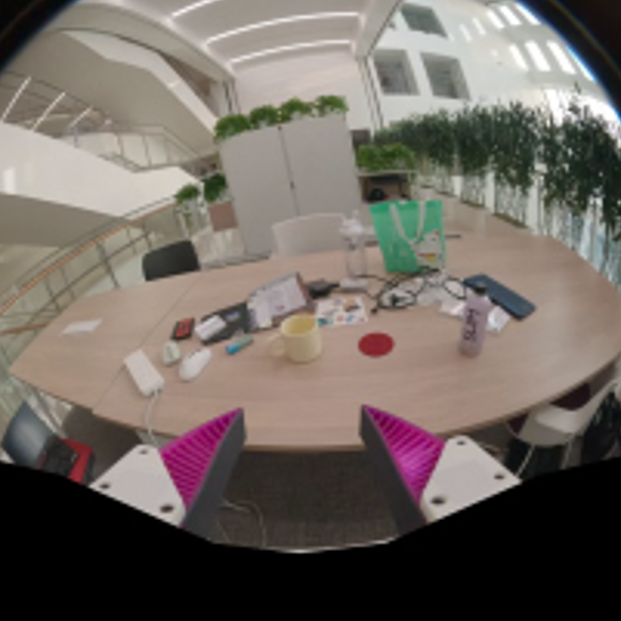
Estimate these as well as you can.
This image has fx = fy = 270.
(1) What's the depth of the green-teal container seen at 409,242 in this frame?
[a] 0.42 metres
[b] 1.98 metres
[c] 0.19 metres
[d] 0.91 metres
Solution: [d]
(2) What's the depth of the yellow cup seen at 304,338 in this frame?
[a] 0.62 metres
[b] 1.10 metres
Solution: [a]
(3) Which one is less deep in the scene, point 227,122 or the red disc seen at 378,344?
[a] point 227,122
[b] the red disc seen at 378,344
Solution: [b]
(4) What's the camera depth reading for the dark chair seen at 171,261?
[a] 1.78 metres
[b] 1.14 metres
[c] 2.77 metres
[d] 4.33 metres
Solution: [a]
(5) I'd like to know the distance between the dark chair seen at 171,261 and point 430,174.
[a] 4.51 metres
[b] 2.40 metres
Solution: [a]
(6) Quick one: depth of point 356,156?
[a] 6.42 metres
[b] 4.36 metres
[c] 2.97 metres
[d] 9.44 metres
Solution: [c]
